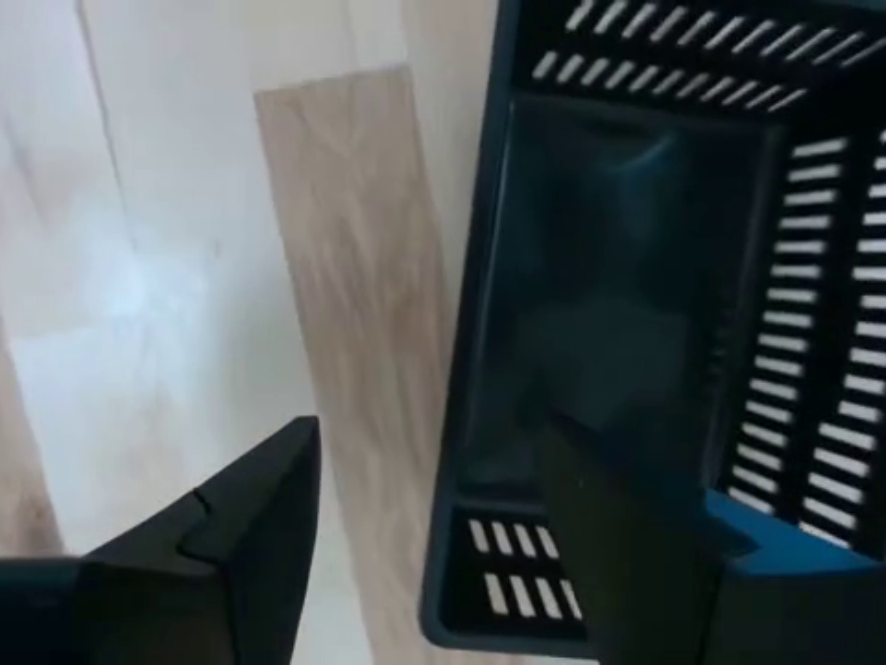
Q1. What's the sideways correction so the jaws line up with the black basket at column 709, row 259? [cm] Number only. Positive means right.
A1. +9.4

Q2. Estimate the distance between the camera and the black basket. [cm] Number only.
A2. 18.5

Q3. wrist cam: the black basket above or below the jaws' center line, how far
[cm] Number only. Count up as positive.
A3. +1.5

